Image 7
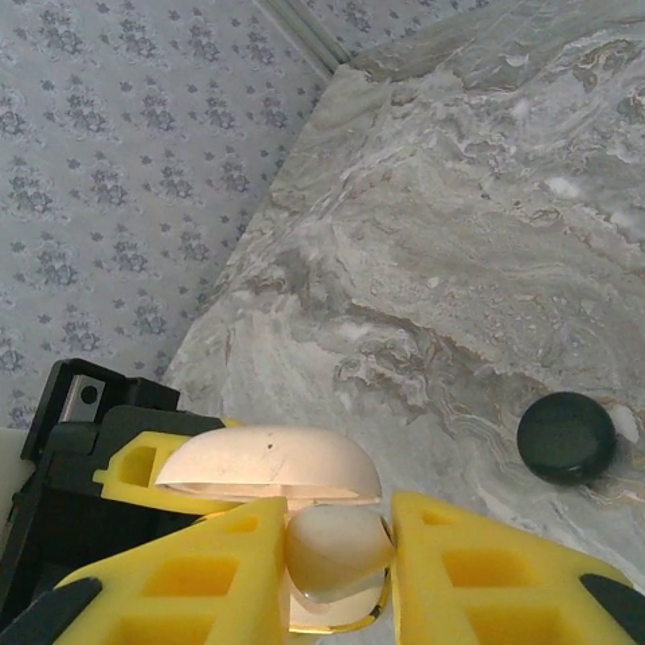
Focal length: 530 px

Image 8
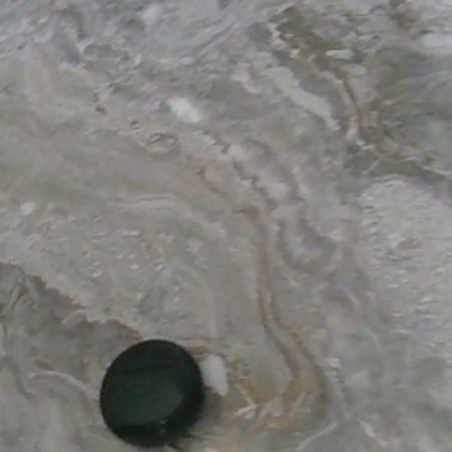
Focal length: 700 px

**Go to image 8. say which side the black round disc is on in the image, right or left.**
left

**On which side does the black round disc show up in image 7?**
right

